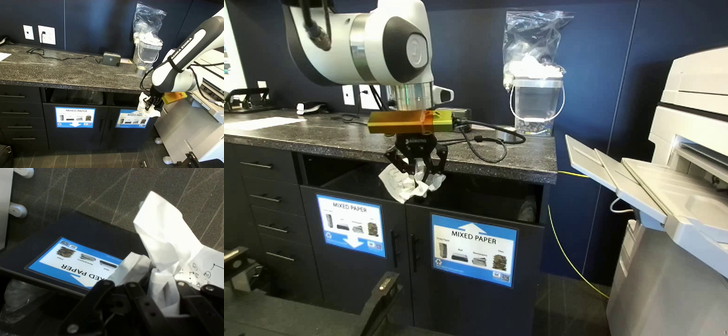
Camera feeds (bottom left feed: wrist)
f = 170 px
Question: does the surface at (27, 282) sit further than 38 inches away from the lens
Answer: No.

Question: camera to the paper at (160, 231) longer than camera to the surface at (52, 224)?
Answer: No.

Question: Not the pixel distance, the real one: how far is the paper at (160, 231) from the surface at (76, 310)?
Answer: About 3.4 inches.

